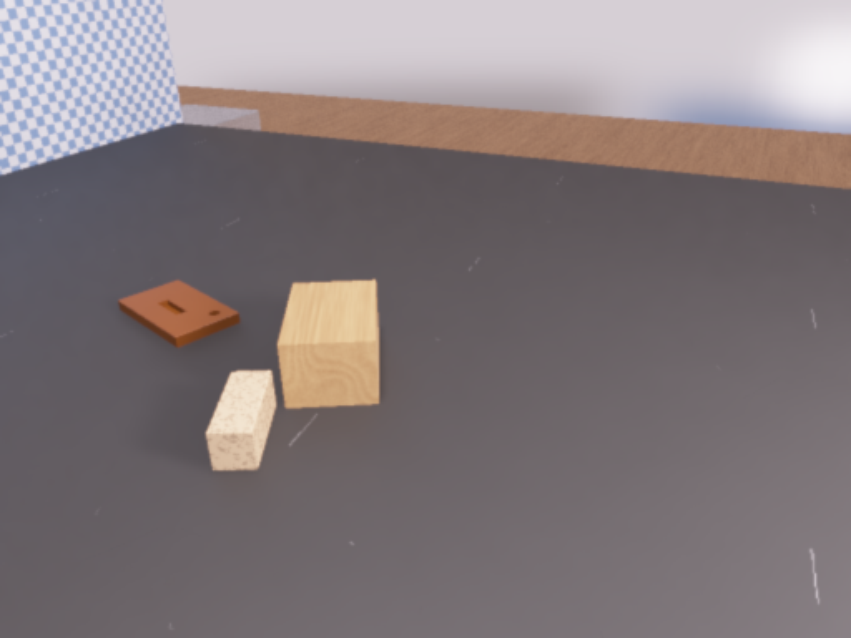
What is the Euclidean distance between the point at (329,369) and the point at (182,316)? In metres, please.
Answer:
0.170
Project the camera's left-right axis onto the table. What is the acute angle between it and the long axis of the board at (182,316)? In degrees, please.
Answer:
44
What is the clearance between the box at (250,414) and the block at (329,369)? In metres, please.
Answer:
0.006
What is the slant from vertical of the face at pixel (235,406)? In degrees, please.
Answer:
90
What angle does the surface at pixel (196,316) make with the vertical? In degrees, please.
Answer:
90
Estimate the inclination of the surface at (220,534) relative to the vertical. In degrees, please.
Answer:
90
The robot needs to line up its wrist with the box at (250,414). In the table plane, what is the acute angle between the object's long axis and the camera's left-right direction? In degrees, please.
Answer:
89
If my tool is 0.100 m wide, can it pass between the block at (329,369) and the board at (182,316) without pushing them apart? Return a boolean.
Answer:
False
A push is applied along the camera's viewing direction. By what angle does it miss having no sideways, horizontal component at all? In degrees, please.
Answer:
63
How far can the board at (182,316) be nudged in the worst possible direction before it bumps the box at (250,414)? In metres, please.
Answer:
0.099
